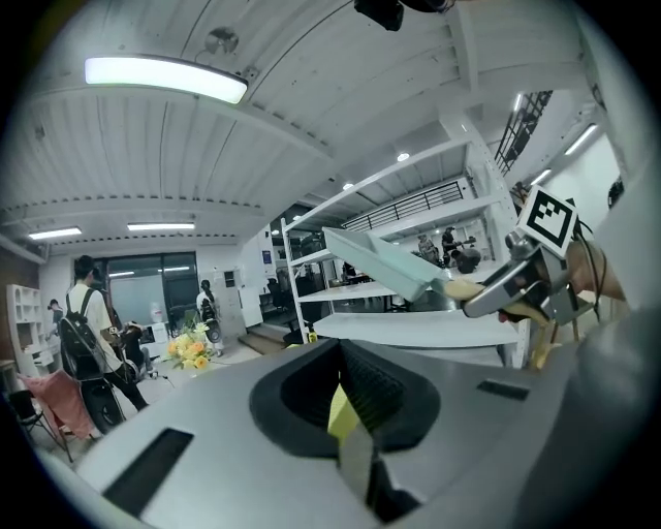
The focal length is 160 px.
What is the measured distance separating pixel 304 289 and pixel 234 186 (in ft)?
7.121

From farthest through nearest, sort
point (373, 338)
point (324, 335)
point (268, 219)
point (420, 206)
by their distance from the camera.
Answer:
point (420, 206), point (268, 219), point (324, 335), point (373, 338)

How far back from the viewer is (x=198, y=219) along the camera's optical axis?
263.2 centimetres

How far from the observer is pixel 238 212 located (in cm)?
263.6

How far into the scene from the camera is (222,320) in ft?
10.612

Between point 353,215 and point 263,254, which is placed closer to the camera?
point 353,215

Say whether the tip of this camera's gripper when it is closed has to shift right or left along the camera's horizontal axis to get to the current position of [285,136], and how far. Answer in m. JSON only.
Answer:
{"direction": "left", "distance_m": 0.500}

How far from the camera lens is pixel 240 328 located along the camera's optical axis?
351.4cm

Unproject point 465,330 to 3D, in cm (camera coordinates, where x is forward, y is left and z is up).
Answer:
(85.9, -93.3, -46.8)

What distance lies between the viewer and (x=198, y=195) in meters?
1.972

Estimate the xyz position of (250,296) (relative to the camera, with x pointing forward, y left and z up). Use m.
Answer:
(3.824, 2.202, -0.851)

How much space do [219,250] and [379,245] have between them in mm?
4707

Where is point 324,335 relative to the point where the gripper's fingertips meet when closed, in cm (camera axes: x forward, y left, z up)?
(131.5, 8.9, -63.5)

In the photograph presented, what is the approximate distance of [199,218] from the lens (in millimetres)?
2606

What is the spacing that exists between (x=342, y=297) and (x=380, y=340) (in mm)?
474

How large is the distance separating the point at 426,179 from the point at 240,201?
117.60 inches

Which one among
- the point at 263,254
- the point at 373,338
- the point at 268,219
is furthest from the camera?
the point at 263,254

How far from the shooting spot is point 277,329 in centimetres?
335.7

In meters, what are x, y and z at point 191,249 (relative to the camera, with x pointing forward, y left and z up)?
(3.201, 3.652, 0.378)

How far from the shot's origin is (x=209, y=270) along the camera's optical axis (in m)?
3.447

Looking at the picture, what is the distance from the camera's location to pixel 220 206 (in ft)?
7.787

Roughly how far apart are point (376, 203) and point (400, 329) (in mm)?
1284

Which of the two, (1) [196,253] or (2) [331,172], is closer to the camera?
(2) [331,172]

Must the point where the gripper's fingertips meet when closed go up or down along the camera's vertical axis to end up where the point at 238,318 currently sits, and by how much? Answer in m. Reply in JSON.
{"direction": "down", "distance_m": 1.359}

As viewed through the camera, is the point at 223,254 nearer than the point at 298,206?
Yes

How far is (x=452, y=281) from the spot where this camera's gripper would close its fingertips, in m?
0.183

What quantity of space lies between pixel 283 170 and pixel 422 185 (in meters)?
1.939
